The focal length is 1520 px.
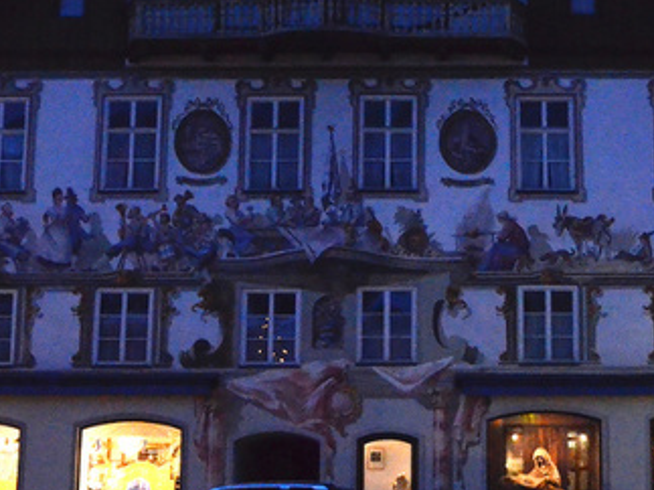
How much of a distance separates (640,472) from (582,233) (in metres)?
4.71

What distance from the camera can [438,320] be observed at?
29.6 meters

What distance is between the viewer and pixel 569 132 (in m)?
30.0

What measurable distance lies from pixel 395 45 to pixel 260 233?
4.58m

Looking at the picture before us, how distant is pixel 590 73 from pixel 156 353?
33.4ft

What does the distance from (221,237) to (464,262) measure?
4800mm

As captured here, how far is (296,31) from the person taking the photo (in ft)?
97.0

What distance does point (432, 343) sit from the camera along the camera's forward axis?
1164 inches

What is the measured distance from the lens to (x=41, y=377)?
29.9 m

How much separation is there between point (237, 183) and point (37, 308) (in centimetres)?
459

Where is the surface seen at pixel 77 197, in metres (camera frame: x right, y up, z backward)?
(-4.92, 0.97, -30.77)

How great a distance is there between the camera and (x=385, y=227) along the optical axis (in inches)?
1181

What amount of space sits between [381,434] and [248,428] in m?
2.56

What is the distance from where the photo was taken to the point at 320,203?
30.2 m

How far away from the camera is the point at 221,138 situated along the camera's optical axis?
30751mm

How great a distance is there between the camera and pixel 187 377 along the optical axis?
29.5 meters

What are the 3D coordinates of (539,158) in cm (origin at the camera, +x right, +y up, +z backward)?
(423, 171, -3000)

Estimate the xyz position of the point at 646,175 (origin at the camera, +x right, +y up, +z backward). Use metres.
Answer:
(6.31, 1.37, -29.63)
